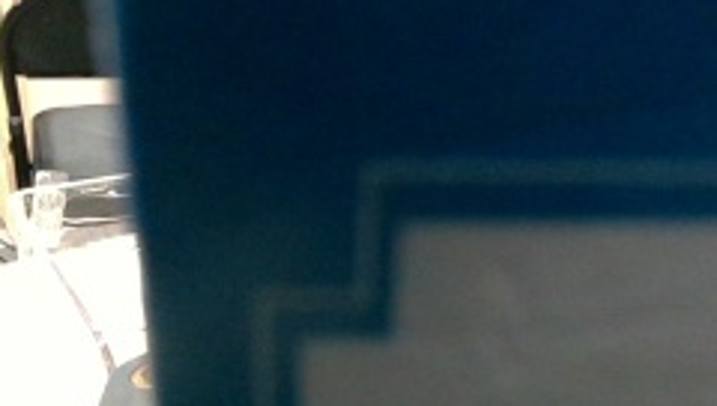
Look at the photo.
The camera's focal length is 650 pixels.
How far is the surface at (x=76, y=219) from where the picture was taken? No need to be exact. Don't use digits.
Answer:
thirty-two centimetres
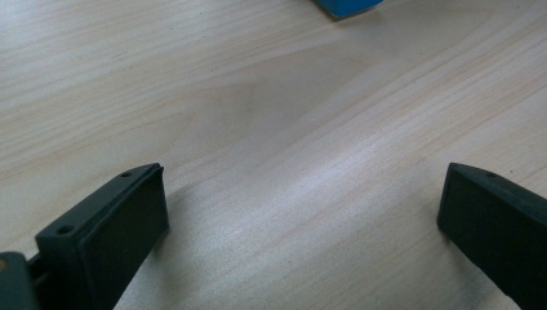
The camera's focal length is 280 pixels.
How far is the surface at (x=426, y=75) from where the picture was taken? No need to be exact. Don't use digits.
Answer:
thirteen centimetres
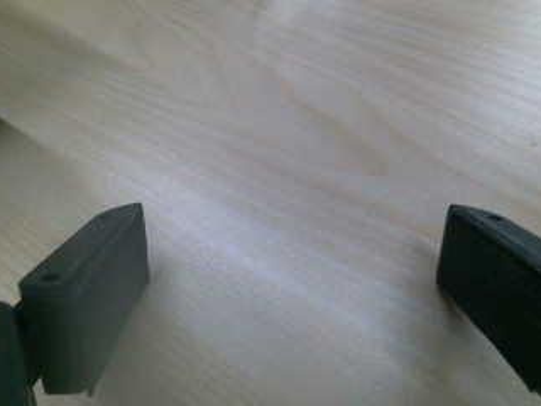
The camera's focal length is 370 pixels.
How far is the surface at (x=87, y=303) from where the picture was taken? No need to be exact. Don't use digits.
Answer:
six centimetres
